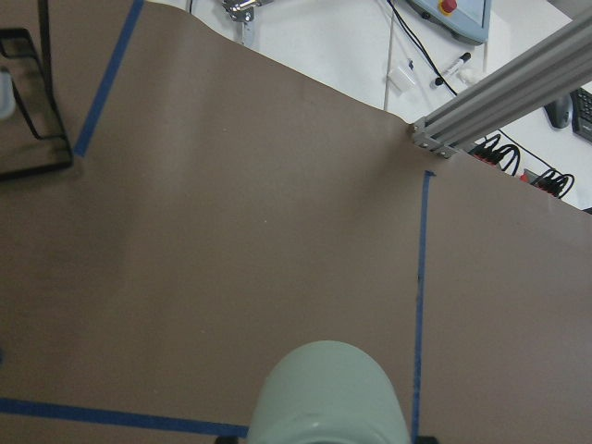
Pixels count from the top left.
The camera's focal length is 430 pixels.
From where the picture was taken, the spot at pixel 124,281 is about 36.6 cm away.
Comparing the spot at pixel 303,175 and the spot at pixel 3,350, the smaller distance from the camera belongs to the spot at pixel 3,350.
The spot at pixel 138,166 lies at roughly 39.9 cm from the camera.
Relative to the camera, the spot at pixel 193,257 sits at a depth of 40.0 cm.
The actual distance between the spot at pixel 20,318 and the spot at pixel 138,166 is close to 15.8 cm.
